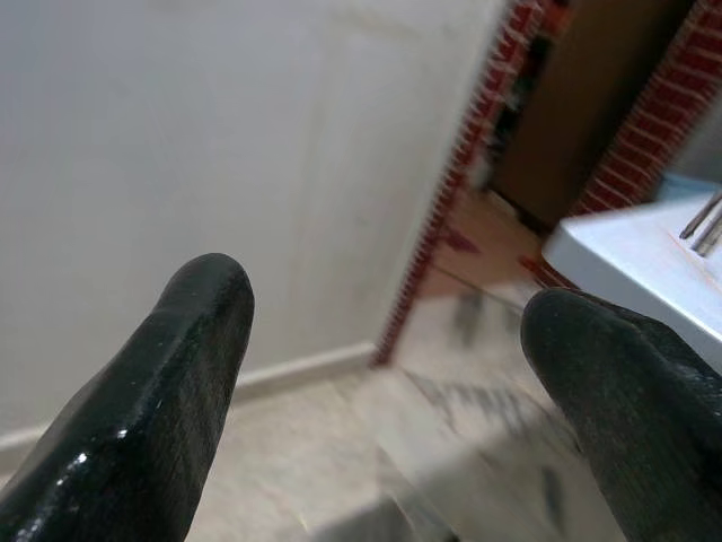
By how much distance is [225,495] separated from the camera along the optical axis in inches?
32.35

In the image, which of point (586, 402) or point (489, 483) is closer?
point (586, 402)

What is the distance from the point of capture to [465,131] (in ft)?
2.772

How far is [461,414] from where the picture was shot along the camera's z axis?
1070mm

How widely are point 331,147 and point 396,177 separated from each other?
16.2 cm

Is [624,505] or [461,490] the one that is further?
[461,490]

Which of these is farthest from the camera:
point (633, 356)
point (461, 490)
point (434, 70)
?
point (461, 490)

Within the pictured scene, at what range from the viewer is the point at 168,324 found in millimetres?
71

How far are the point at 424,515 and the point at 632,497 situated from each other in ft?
2.993

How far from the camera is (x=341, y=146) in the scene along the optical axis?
0.775m

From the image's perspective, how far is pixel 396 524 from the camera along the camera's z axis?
2.779ft

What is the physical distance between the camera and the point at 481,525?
874 millimetres

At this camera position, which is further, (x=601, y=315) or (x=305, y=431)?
(x=305, y=431)

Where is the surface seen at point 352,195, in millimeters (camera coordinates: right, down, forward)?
(-19, -136, 843)

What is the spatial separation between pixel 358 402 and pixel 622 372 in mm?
998

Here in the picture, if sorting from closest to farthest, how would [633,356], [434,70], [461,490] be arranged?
[633,356]
[434,70]
[461,490]

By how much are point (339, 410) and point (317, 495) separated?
0.188m

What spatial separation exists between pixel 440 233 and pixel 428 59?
333 millimetres

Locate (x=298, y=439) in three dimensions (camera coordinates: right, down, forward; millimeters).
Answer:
(-131, 346, 929)

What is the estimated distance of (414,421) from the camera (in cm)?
102.6

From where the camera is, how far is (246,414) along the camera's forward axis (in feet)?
3.096

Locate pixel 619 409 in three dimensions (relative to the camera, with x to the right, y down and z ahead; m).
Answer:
(0.041, 0.022, 0.072)

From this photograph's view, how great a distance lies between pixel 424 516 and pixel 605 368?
917 millimetres
